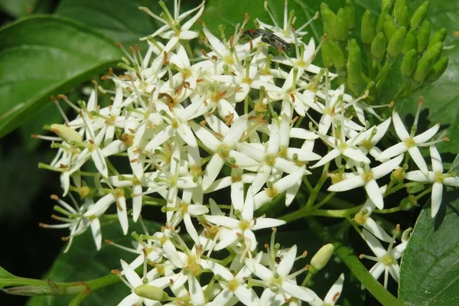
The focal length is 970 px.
The width across the white flower seen at (242,225) works out to 1.1 centimeters.
The maximum extent of the star-shaped white flower seen at (369,180) is roughly 1.2 centimeters.
